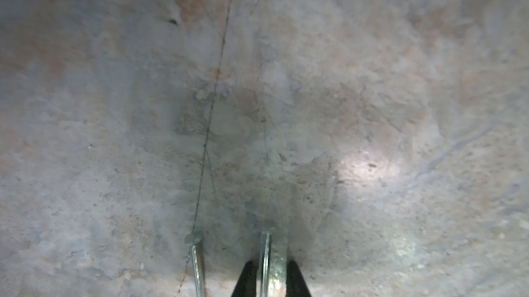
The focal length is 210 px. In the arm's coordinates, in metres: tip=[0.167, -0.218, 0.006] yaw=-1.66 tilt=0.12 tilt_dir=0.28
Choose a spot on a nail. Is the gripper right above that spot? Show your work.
Nail: pixel (264, 276)
Where the gripper would land: (270, 269)
Gap right in the image ≈ -0.004 m
Gap up in the image ≈ -0.004 m
Image right, in the arm's axes = (cos(yaw), sin(yaw)) = (cos(-1.66), sin(-1.66)) = (-0.089, -0.996)
Image up, in the arm's axes = (-sin(yaw), cos(yaw)) = (0.996, -0.089)
Move = gap right × image right + gap up × image up = -0.004 × (-0.089, -0.996) + (-0.004) × (0.996, -0.089) = (-0.004, 0.004) m
New position = tip + move = (0.167, -0.218) + (-0.004, 0.004) = (0.163, -0.214) m
Distance to move = √((-0.004)² + 0.004²) = 0.006 m
Lined up (within 0.02 m)? 0.006 < 0.02, so yes
